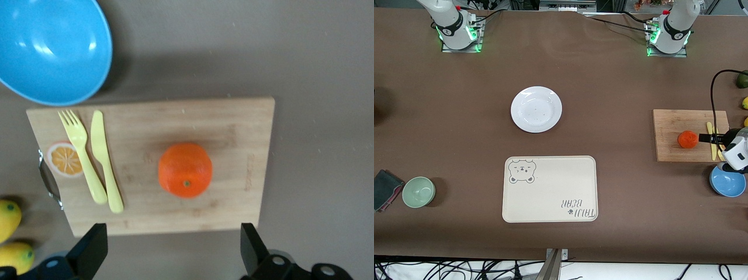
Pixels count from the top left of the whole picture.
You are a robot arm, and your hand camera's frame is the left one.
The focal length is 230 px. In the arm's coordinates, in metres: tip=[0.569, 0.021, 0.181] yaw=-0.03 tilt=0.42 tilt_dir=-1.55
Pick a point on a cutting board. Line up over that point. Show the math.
Cutting board: pixel (233, 123)
Spot straight below the gripper: (178, 127)
Offset right in the picture ≈ 0.077 m
Offset up in the picture ≈ 0.004 m
Picture right, in the arm's axes = (cos(yaw), sin(yaw)) = (cos(-0.03), sin(-0.03)) = (1.000, -0.030)
Picture up, in the arm's axes = (-sin(yaw), cos(yaw)) = (0.030, 1.000)
Move = offset right × picture right + offset up × picture up = 0.077 × (1.000, -0.030) + 0.004 × (0.030, 1.000) = (0.077, 0.002) m
Goal = tip + move = (0.569, 0.021) + (0.077, 0.002) = (0.646, 0.023) m
Length of the move = √(0.077² + 0.002²) = 0.077 m
Already lined up (within 0.02 m)? 0.077 ≥ 0.02, so no
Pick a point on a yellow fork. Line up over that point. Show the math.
Yellow fork: pixel (82, 154)
Spot straight below the gripper: (178, 127)
Offset right in the picture ≈ -0.137 m
Offset up in the picture ≈ -0.032 m
Picture right, in the arm's axes = (cos(yaw), sin(yaw)) = (cos(-0.03), sin(-0.03)) = (1.000, -0.030)
Picture up, in the arm's axes = (-sin(yaw), cos(yaw)) = (0.030, 1.000)
Move = offset right × picture right + offset up × picture up = -0.137 × (1.000, -0.030) + (-0.032) × (0.030, 1.000) = (-0.138, -0.028) m
Goal = tip + move = (0.569, 0.021) + (-0.138, -0.028) = (0.431, -0.007) m
Length of the move = √((-0.138)² + (-0.028)²) = 0.141 m
Already lined up (within 0.02 m)? 0.141 ≥ 0.02, so no
